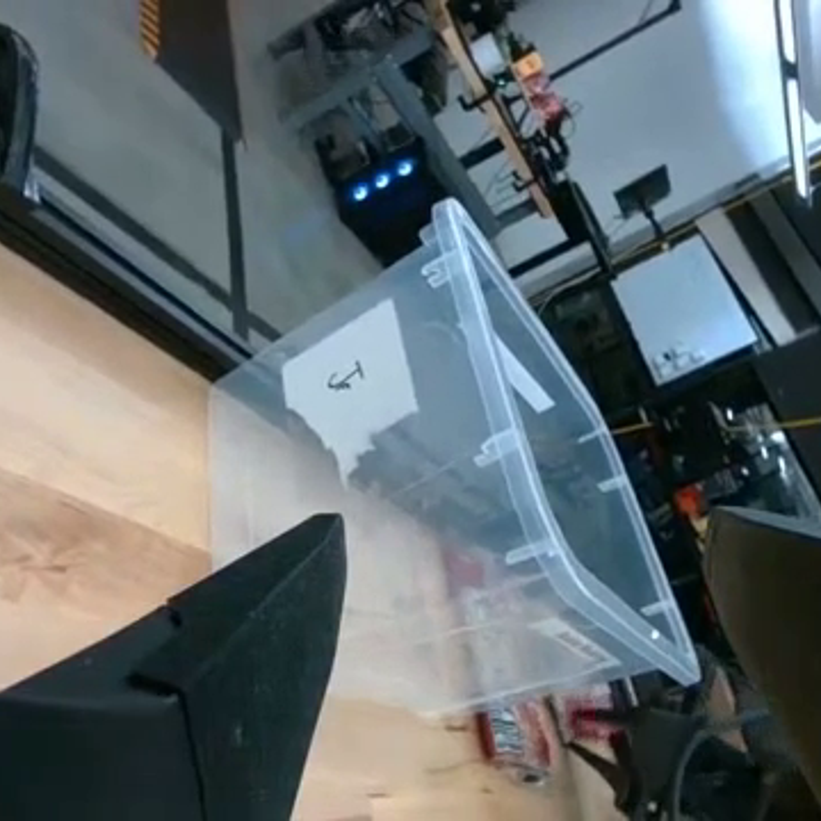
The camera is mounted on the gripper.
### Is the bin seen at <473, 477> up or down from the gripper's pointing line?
down

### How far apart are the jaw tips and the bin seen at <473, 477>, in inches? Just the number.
6.6

